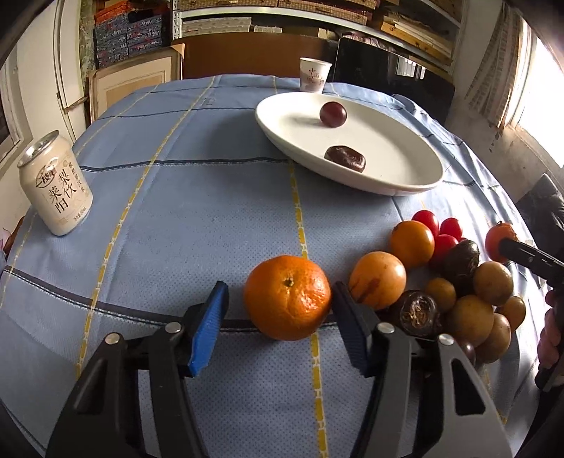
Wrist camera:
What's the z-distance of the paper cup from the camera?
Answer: Around 367 millimetres.
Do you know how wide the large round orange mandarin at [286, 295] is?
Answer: Around 43 millimetres across.
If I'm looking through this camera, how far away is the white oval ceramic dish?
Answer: The white oval ceramic dish sits about 253 millimetres away.
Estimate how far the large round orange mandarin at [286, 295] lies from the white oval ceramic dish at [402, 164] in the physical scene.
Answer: I'd say 258 millimetres.
